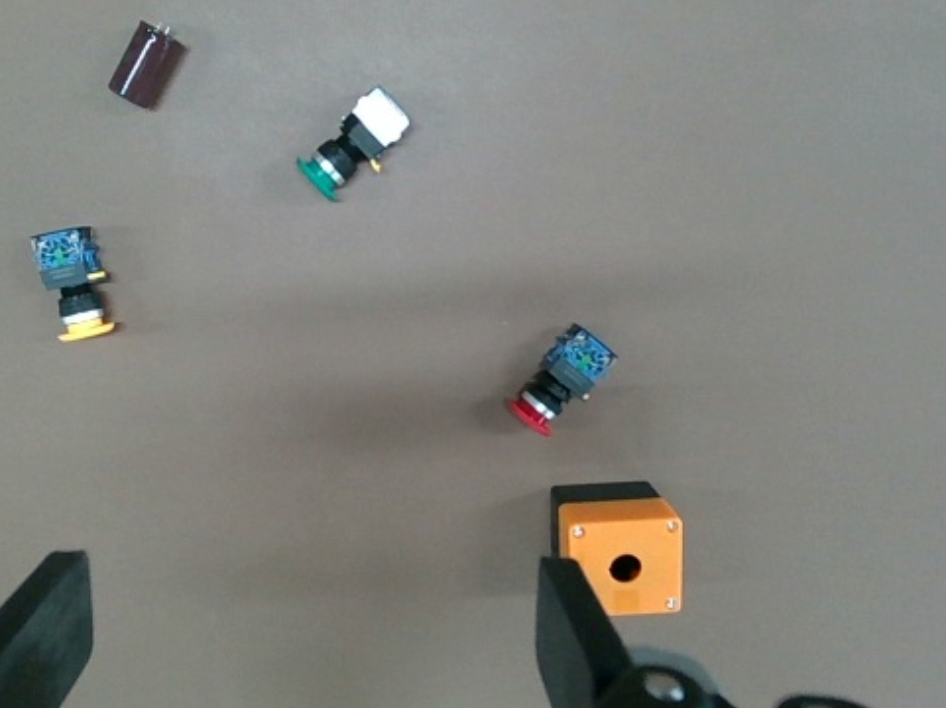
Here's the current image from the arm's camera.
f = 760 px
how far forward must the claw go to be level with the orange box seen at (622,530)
337 millimeters
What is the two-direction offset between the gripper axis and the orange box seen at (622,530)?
right 185 millimeters, down 140 millimeters
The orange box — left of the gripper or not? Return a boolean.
false
